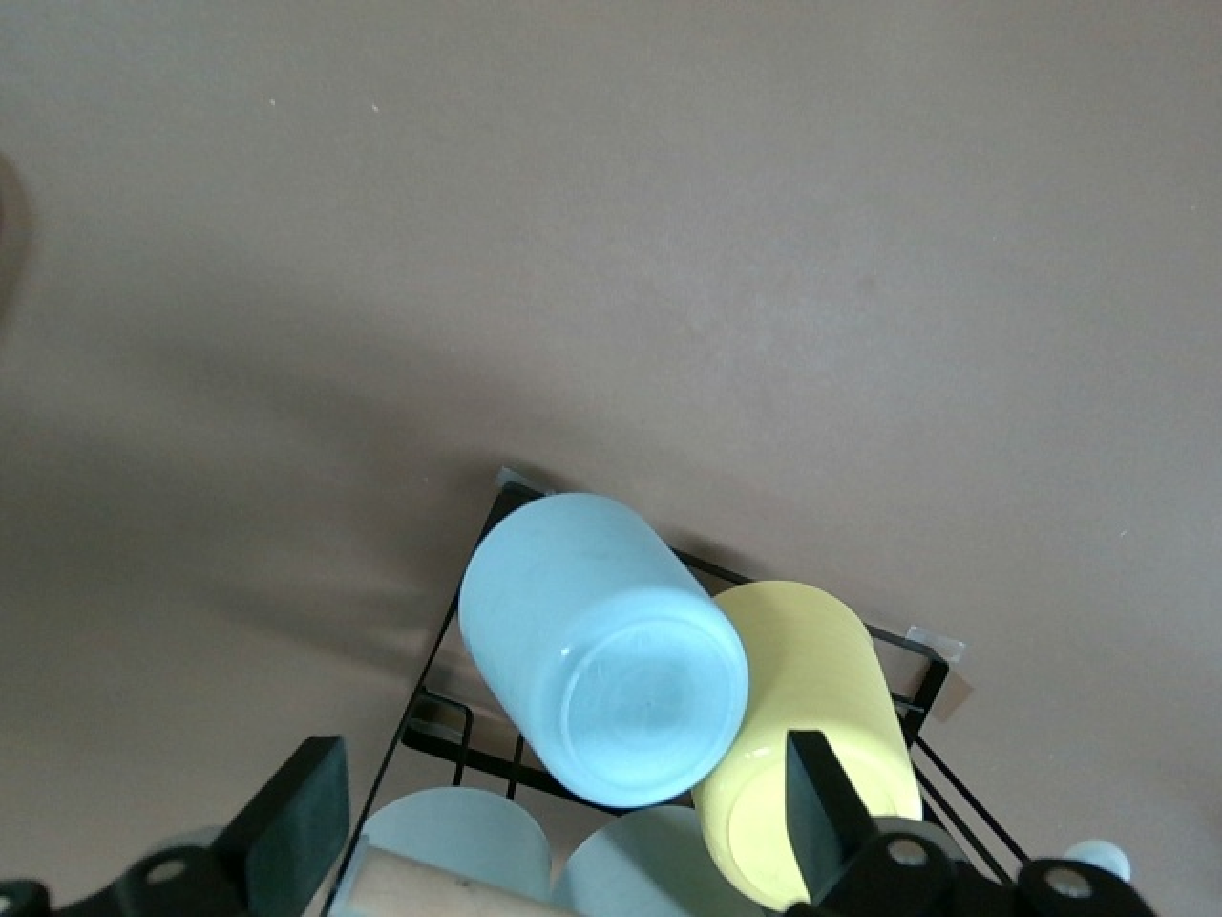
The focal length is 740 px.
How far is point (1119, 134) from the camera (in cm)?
32.3
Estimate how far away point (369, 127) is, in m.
0.299
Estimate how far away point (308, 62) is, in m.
0.293
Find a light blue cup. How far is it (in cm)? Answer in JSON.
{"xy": [600, 644], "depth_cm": 18.5}
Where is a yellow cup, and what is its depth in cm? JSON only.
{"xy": [816, 673], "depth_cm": 22.6}
